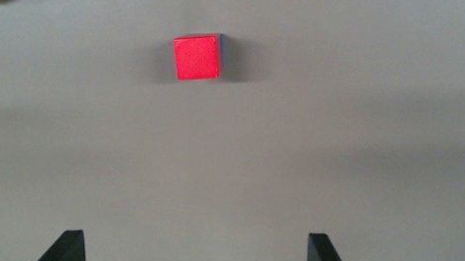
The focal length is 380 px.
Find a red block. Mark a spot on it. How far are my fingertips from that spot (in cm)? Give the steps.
Where the fingertips would meet: pixel (200, 243), depth ~ 16.4 cm
Red block: pixel (197, 57), depth ~ 44.5 cm
Forward = object depth - fingertip depth = 44.5 - 16.4 = 28.1 cm
Right of the fingertips ~ -2.1 cm
Down from the fingertips ~ -11.5 cm
Total distance = sqrt(forward**2 + right**2 + down**2) = sqrt(28.1**2 + (-2.1)**2 + (-11.5)**2) = 30.4 cm
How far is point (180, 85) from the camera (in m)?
0.55
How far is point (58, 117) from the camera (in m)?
0.57
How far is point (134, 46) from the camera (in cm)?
53.8
